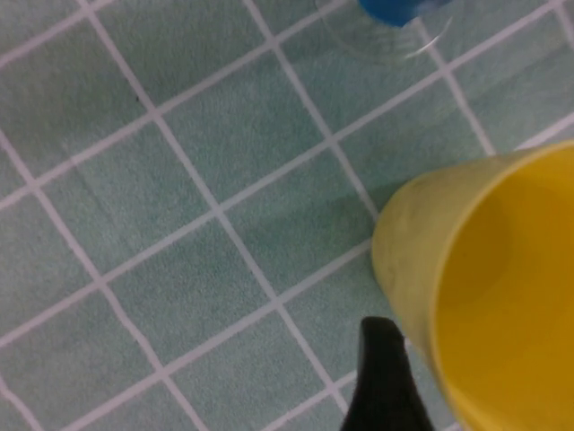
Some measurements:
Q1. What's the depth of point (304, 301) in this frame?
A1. Approx. 227 millimeters

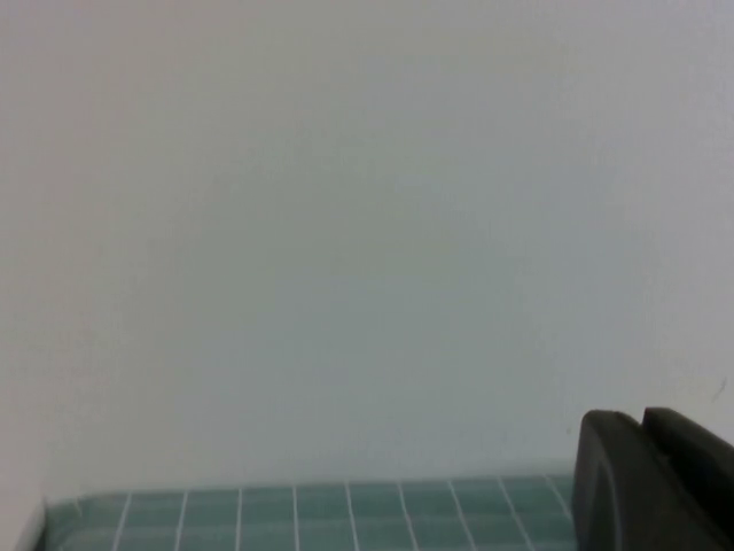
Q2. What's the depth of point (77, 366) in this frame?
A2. Approx. 591 millimeters

